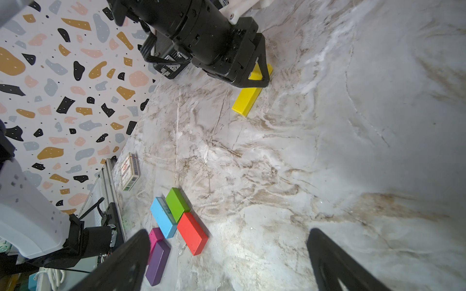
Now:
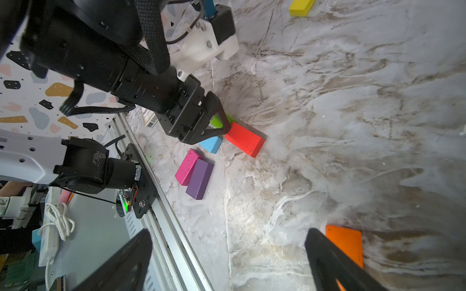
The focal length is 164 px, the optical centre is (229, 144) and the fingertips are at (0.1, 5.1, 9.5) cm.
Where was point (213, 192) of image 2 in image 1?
[168, 279]
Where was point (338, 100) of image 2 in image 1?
[263, 216]
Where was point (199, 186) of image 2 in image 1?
[156, 271]
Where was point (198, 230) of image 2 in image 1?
out of view
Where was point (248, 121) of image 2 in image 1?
[198, 212]
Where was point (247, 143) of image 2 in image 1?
[192, 240]
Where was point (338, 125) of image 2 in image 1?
[261, 242]
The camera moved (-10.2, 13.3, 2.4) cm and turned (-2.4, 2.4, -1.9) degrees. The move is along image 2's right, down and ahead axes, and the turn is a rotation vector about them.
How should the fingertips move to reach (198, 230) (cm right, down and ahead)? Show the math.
In image 1: out of view, so can't triangulate
Depth ≈ 26.7 cm
Right of the camera ≈ -5.1 cm
Down from the camera ≈ 13.2 cm
From the fingertips = (right, down, depth) − fingertips = (-5.1, 13.2, 26.7) − (0.1, 5.1, 9.5) = (-5.2, 8.1, 17.2) cm
Would closing now pinch that exact spot? no
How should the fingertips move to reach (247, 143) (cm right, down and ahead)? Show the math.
In image 1: (192, 240)
Lens distortion: small, but non-square pixels can throw off triangulation
Depth ≈ 24.0 cm
Right of the camera = (x − centre x) × depth ÷ focal length = (247 − 229) × 24.0 ÷ 164 = 2.6 cm
Down from the camera = (y − centre y) × depth ÷ focal length = (143 − 144) × 24.0 ÷ 164 = -0.1 cm
From the fingertips = (right, down, depth) − fingertips = (2.6, -0.1, 24.0) − (0.1, 5.1, 9.5) = (2.5, -5.2, 14.5) cm
Would closing now pinch that exact spot? no
